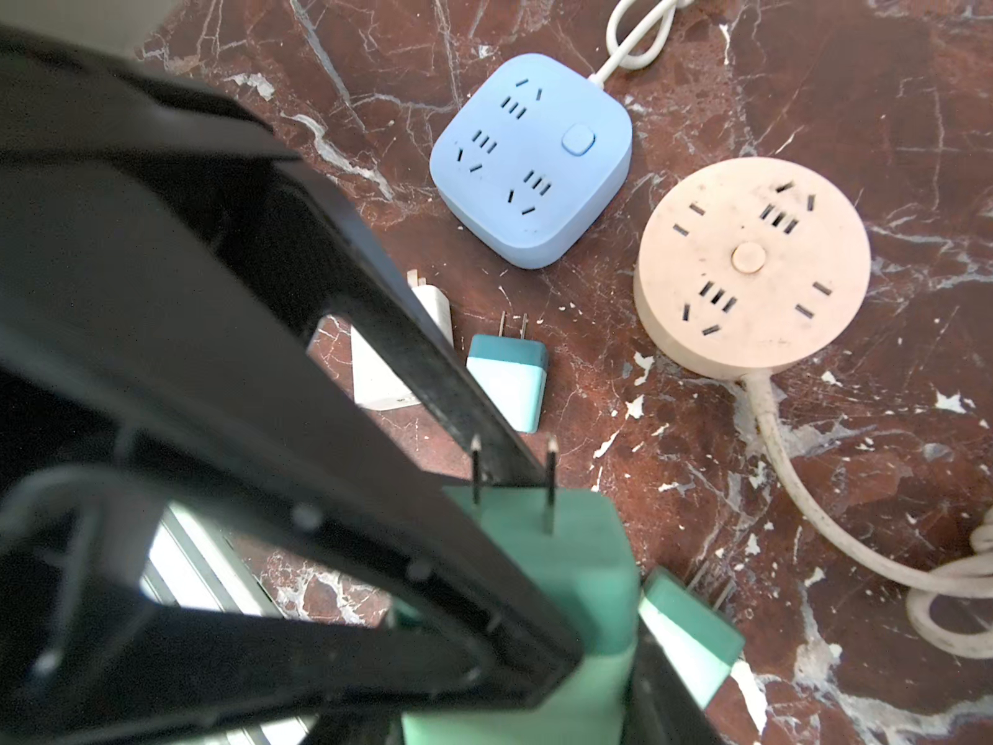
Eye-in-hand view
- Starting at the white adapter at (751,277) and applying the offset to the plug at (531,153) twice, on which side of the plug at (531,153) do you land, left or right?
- left
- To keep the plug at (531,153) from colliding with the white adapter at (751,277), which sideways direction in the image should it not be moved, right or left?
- right
